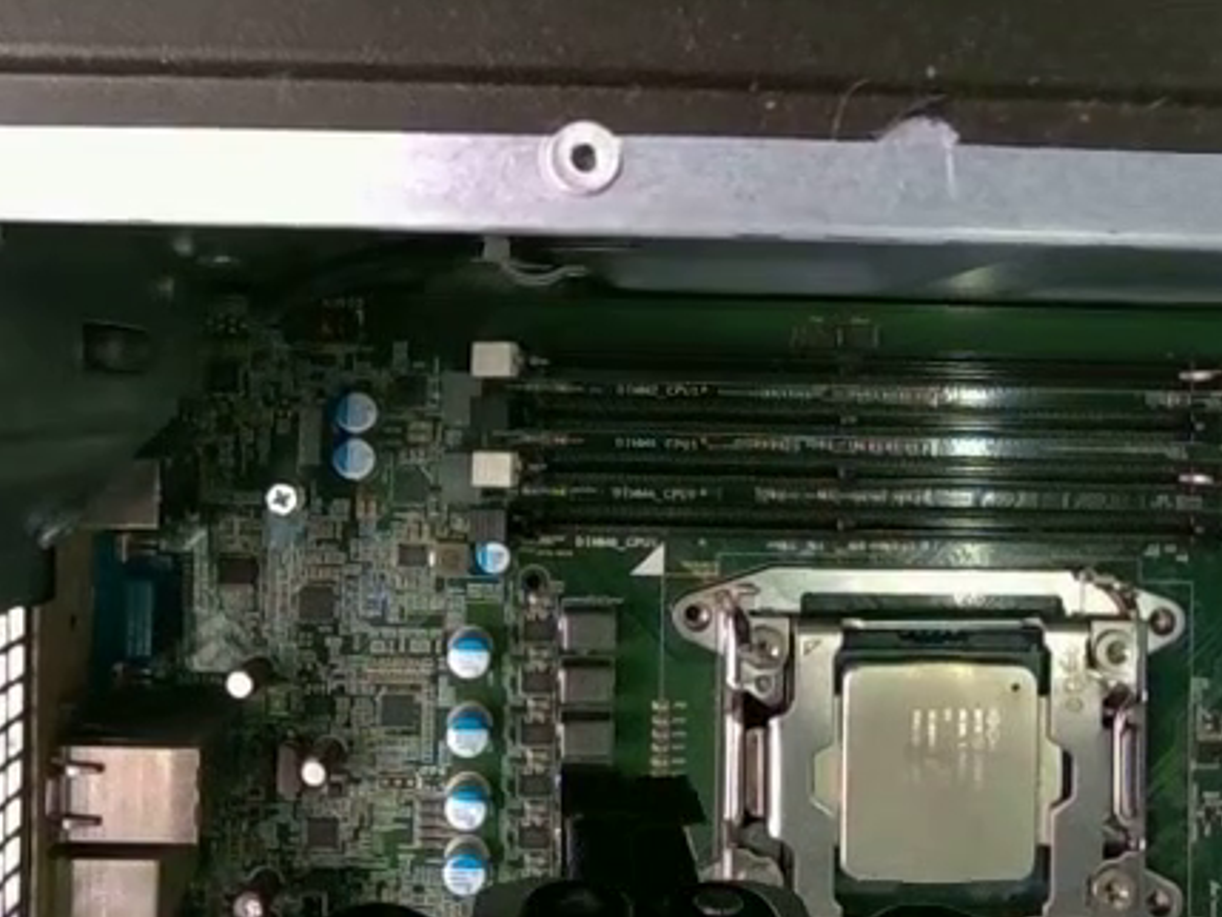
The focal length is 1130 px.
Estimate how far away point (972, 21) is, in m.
0.076
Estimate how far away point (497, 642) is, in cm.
22.3
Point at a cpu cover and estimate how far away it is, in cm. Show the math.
Location: (924, 608)
Edges: (717, 759), (1147, 763)
Size in the image = √((1147 − 717)² + (763 − 759)²) = 430 px
Physical size ≈ 8.5 cm
Depth = focal length × physical size ÷ size in the image = 1130 × 8.5 ÷ 430 = 22.3 cm
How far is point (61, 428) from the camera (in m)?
0.134
